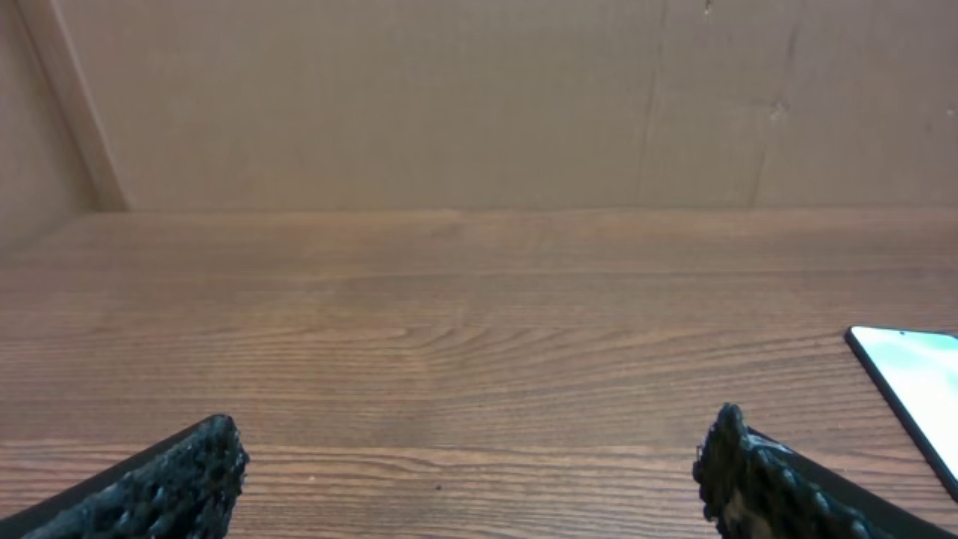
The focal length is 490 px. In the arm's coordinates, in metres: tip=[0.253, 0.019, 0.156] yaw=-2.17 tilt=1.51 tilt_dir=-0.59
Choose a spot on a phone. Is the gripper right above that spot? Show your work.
Phone: at (909, 358)
Where the gripper would land: below the picture
Gap right in the picture: about 0.307 m
Gap up in the picture: about 0.206 m
Picture right, in the arm's axes = (cos(yaw), sin(yaw)) = (cos(-2.17), sin(-2.17)) = (-0.564, -0.826)
Picture up, in the arm's axes = (-sin(yaw), cos(yaw)) = (0.826, -0.564)
Move = gap right * picture right + gap up * picture up = 0.307 * (-0.564, -0.826) + 0.206 * (0.826, -0.564) = (-0.003, -0.370) m
Goal = tip + move = (0.253, 0.019) + (-0.003, -0.370) = (0.250, -0.351) m
Length of the move = sqrt((-0.003)^2 + (-0.370)^2) = 0.370 m
Lined up (within 0.02 m)? 0.370 >= 0.02, so no
